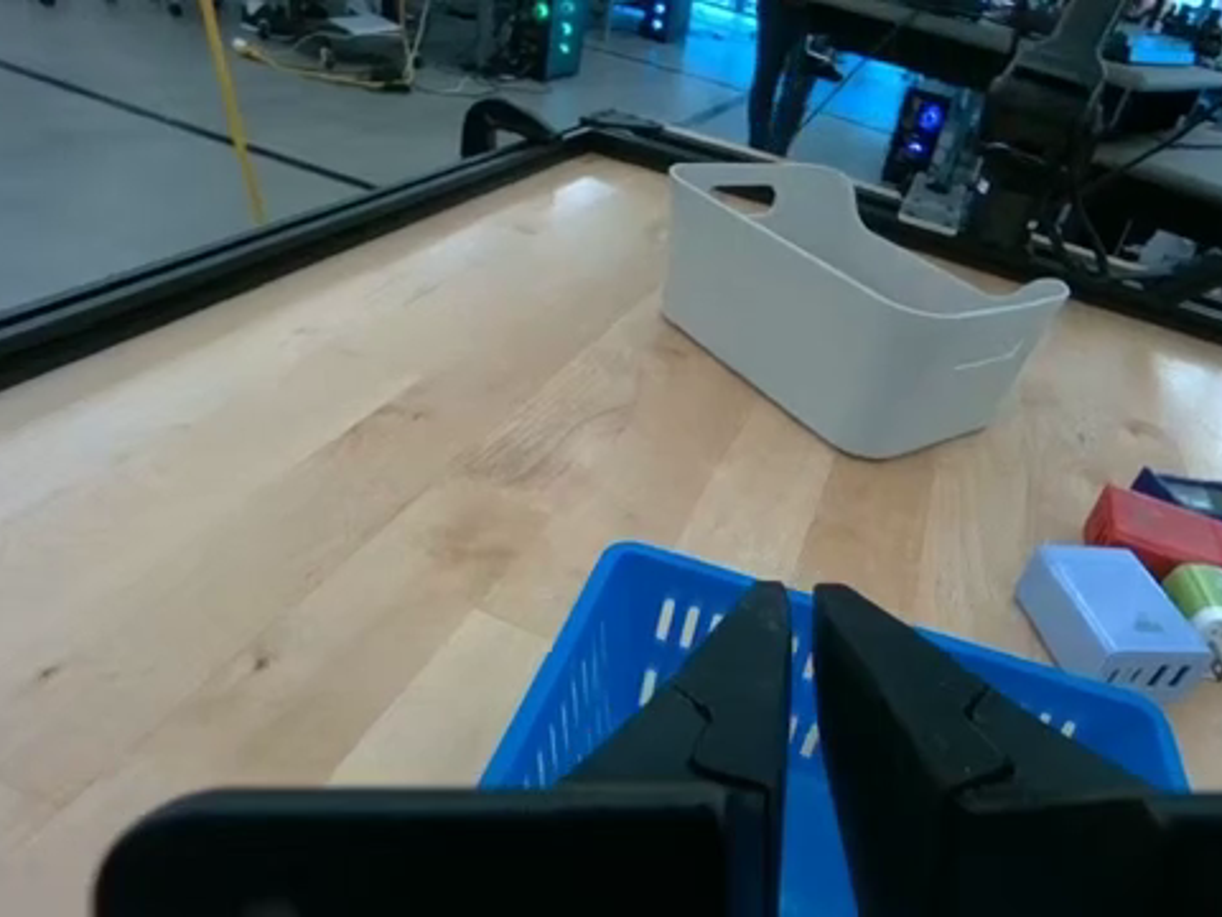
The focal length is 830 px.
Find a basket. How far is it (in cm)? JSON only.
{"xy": [864, 340], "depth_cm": 37.4}
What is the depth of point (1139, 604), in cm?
31.1
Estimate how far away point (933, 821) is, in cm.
6.3
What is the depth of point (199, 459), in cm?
30.9
